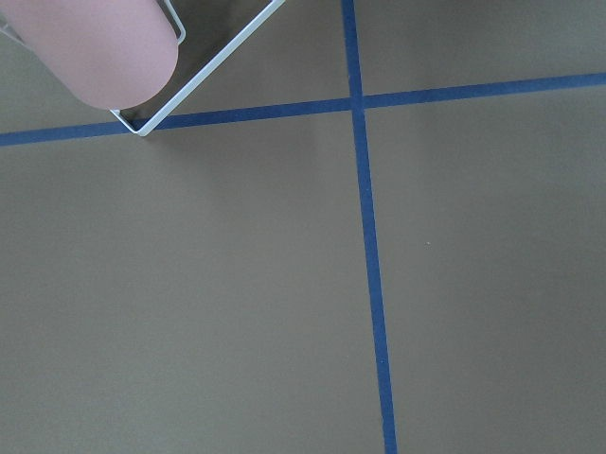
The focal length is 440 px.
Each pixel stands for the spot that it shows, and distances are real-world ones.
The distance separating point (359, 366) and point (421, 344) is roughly 2.1 inches.
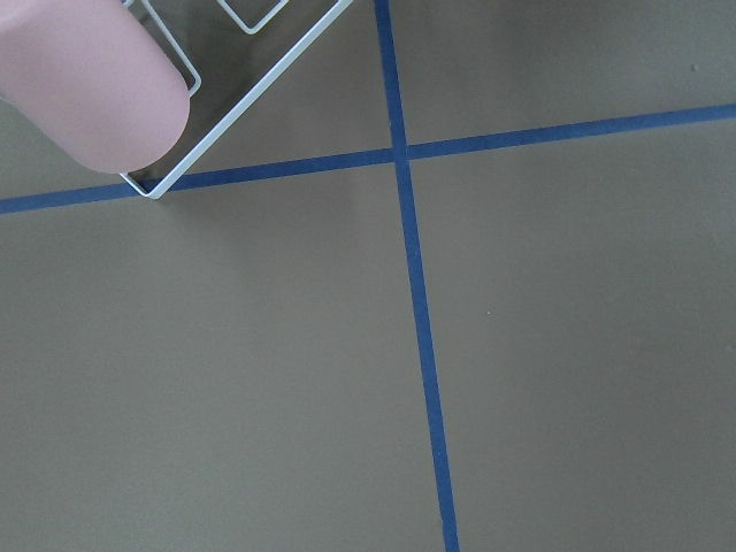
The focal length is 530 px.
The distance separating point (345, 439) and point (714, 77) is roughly 14.2 inches.
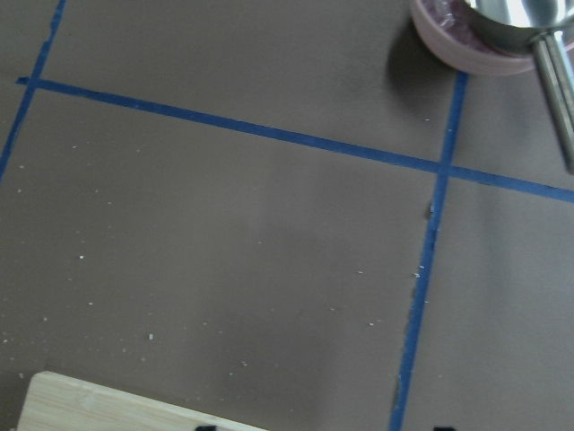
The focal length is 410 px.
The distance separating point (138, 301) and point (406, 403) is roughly 9.4 inches.
